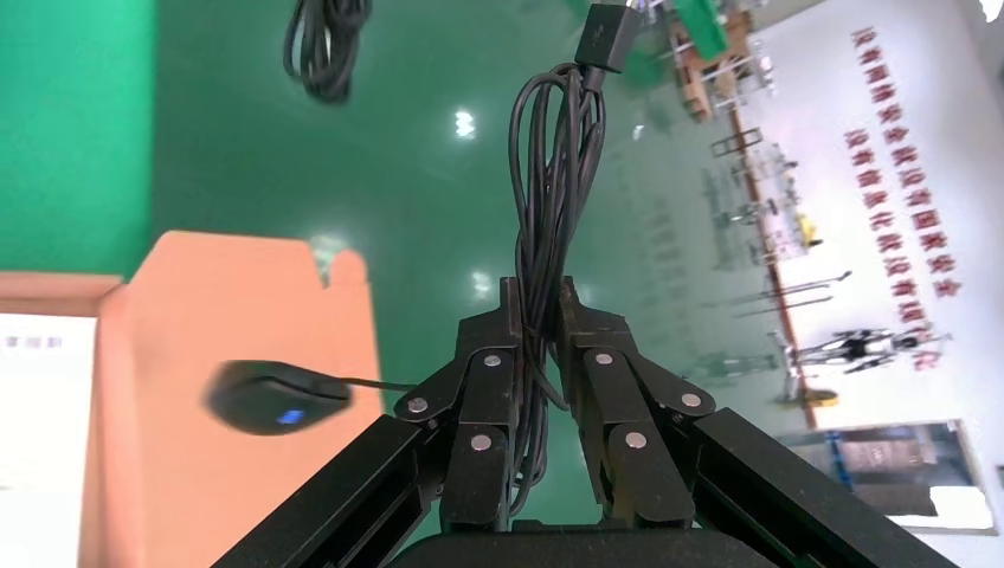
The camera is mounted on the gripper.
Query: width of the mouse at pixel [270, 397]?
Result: 3 inches
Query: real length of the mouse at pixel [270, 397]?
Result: 6 inches
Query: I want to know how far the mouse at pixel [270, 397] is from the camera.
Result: 20 inches
